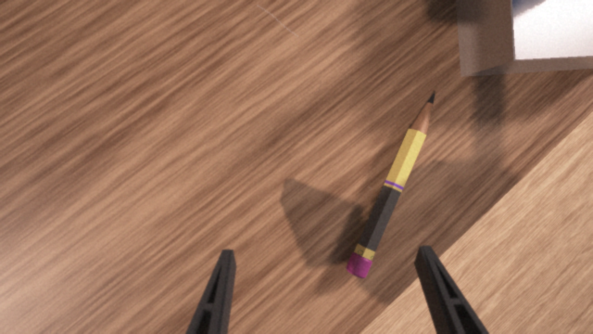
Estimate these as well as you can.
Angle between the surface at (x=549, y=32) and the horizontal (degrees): 0
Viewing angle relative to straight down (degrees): 14
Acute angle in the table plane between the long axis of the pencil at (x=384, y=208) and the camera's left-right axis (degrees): 65
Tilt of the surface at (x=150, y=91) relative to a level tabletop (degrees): 0
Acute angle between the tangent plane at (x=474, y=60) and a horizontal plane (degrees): 90
